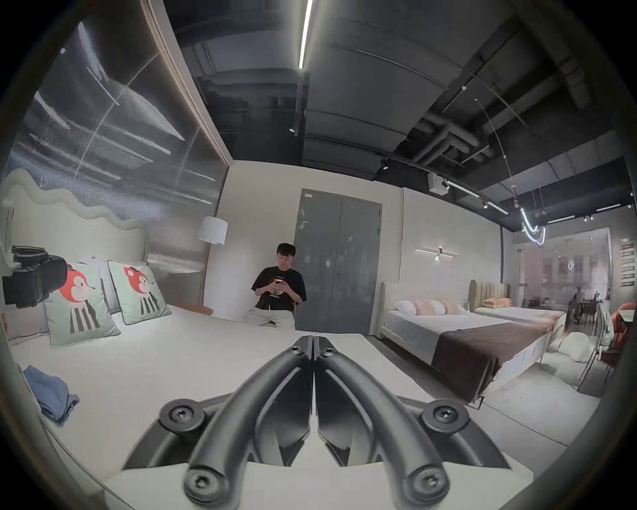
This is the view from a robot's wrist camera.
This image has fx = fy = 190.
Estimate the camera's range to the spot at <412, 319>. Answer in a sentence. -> The spot at <412, 319> sits 2.194 m from the camera.
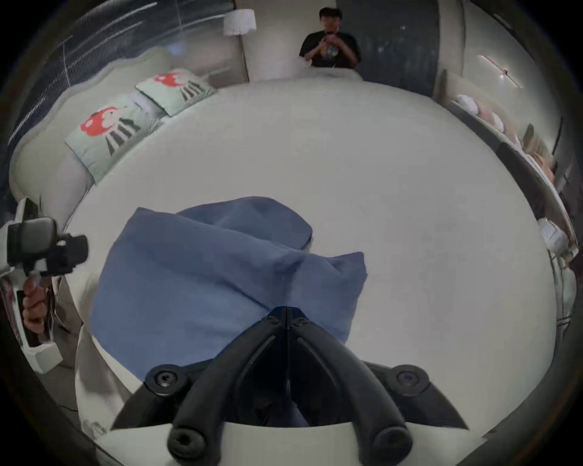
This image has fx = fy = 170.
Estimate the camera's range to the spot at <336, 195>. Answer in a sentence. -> The spot at <336, 195> sits 0.183 m from the camera.
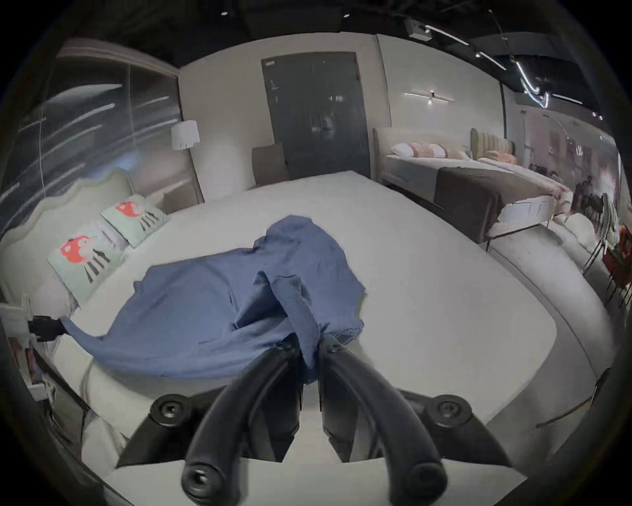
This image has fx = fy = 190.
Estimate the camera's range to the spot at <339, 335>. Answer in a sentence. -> The spot at <339, 335> sits 0.230 m from the camera.
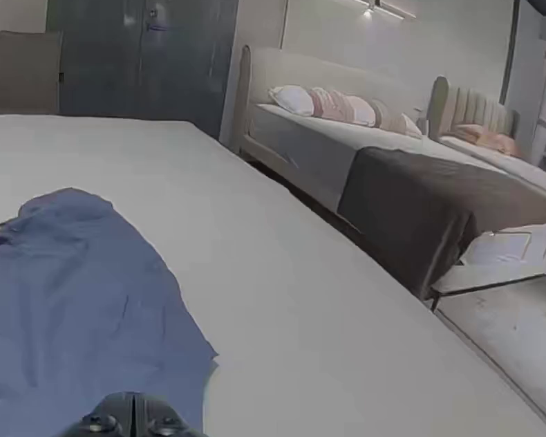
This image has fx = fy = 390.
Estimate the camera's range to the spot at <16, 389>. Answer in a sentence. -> The spot at <16, 389> sits 0.230 m from the camera.
